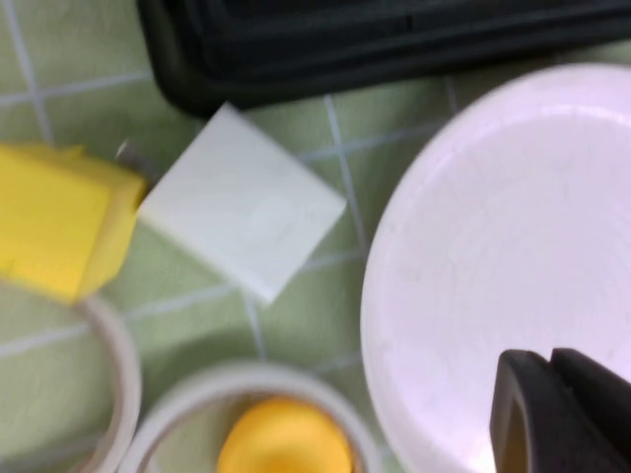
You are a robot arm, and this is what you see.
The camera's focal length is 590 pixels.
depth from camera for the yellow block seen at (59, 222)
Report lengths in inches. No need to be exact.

Approx. 7 inches

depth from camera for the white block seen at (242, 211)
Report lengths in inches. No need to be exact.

Approx. 9 inches

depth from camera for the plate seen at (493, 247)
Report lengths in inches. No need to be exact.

Approx. 10 inches

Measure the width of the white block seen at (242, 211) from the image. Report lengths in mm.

Approx. 59 millimeters

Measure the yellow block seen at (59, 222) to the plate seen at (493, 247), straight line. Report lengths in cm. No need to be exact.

Approx. 17 centimeters

